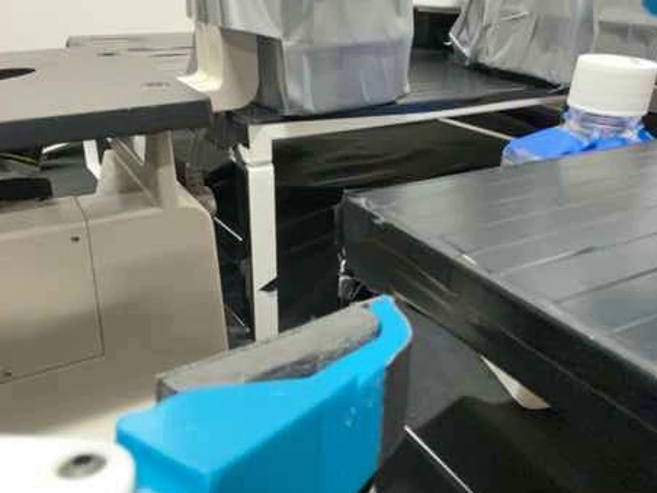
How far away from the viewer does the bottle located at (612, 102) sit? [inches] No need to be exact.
13 inches
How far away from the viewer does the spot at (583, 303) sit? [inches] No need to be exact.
6 inches
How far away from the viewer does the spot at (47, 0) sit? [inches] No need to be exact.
31 inches
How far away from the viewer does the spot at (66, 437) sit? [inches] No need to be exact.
13 inches
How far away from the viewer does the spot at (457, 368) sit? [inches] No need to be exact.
16 inches
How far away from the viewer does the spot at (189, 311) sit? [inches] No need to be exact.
13 inches
